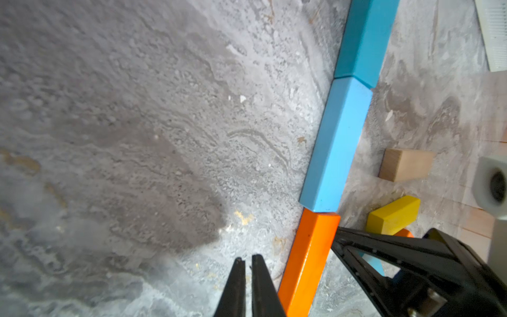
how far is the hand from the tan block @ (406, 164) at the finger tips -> 18.4 centimetres away.
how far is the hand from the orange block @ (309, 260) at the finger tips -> 6.1 centimetres away.
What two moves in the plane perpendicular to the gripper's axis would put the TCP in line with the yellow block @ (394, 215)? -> Shift 15.7 centimetres to the right and 4.7 centimetres down.
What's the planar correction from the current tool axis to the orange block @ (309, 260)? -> In the gripper's frame, pointing the fingers straight at the orange block @ (309, 260) calls for a shift of 4.5 centimetres to the right and 3.3 centimetres down.
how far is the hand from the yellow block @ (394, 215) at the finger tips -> 18.4 centimetres away.
